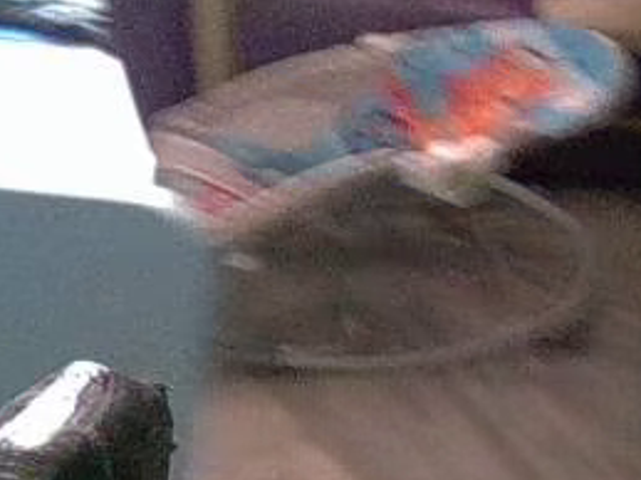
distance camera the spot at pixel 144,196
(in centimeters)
44.3

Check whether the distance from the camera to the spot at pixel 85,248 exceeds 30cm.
Yes.

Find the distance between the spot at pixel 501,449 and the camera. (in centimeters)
117.7

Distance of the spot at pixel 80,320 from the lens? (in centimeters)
45.1

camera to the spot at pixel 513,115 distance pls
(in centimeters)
129.4

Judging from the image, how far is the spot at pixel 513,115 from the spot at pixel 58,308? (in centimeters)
93.6

